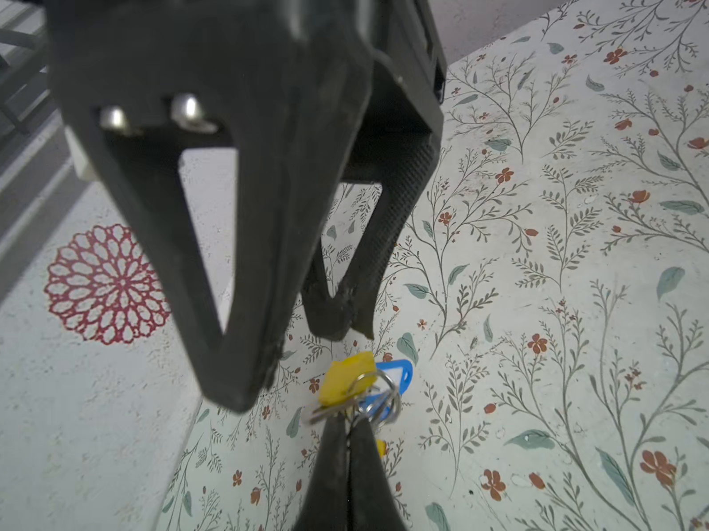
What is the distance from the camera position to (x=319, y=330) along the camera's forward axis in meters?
0.122

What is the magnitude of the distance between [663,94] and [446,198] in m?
0.207

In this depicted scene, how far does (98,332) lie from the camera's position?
418 mm

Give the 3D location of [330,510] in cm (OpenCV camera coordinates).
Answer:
(-0.5, 4.5, 5.8)

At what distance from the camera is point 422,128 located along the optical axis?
9.1 centimetres

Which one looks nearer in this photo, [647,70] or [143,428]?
[647,70]

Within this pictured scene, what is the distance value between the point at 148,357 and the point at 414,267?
1.418ft

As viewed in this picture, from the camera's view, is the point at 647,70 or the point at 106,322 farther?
the point at 106,322

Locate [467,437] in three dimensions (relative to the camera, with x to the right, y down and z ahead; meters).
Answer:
(0.091, 0.131, 0.244)

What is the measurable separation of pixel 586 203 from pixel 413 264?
6.75 inches

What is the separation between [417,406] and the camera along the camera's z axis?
27.8 centimetres

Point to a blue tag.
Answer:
[403, 372]

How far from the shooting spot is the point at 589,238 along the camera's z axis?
26.1cm

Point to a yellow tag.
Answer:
(345, 375)

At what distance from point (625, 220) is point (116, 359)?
623mm

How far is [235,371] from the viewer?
6.7cm

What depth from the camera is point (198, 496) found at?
0.380m

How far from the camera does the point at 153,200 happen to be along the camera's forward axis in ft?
0.216
